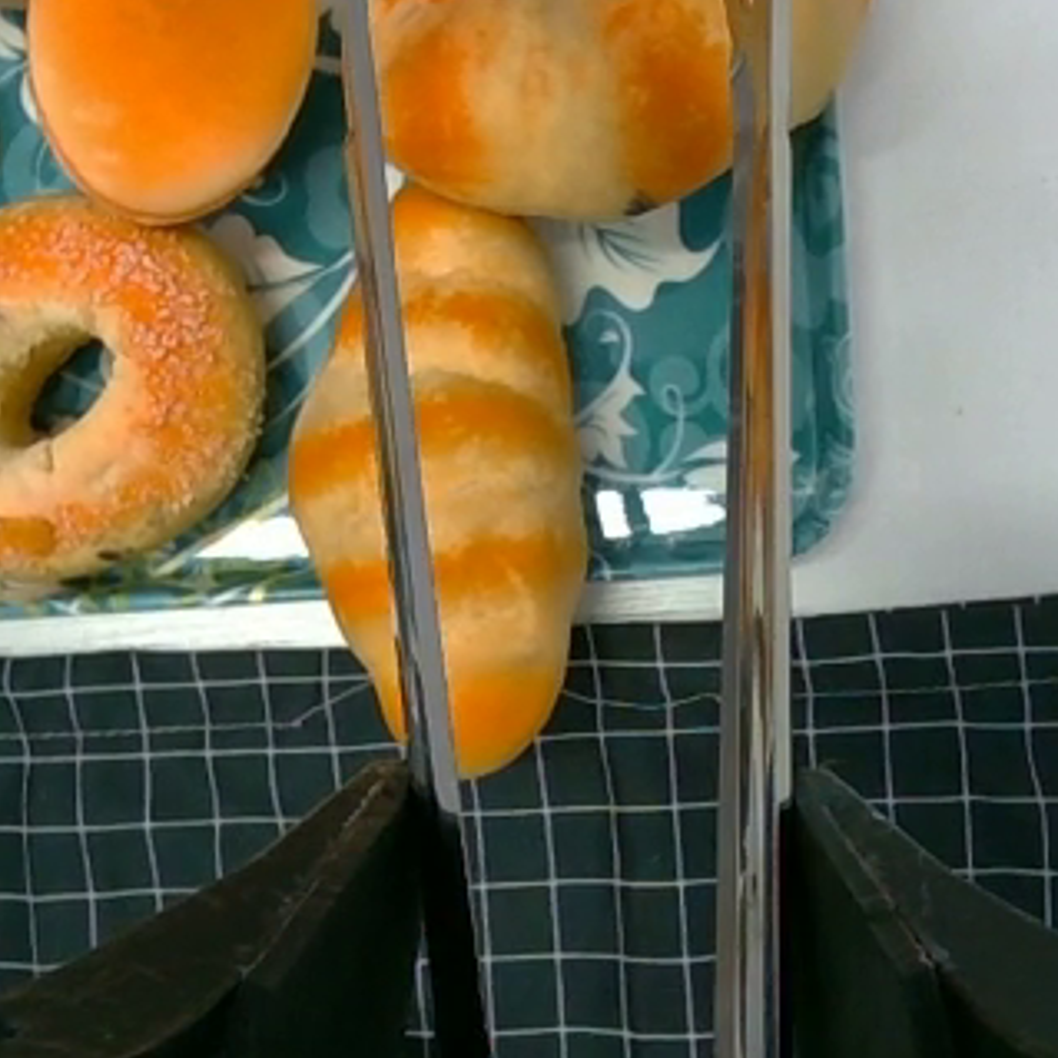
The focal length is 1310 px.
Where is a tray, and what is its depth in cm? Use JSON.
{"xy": [824, 316], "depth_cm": 29.0}
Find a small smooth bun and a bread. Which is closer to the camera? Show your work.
Small smooth bun: pixel (170, 24), depth: about 26.7 cm
Bread: pixel (601, 34), depth: about 24.2 cm
Comparison: 24.2 < 26.7
Answer: bread
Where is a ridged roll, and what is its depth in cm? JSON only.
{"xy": [492, 499], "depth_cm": 26.1}
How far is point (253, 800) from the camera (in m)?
0.314
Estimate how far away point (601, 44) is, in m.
0.243
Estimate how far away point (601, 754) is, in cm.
30.2
